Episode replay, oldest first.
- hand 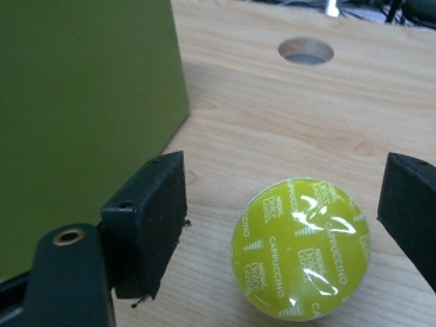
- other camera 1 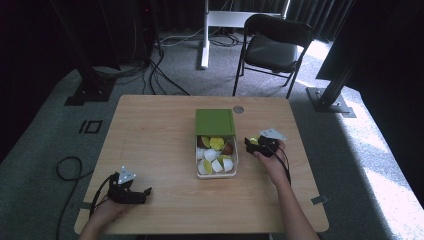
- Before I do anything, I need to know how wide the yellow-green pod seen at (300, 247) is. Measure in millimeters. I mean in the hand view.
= 54
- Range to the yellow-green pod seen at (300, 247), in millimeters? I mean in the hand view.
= 111
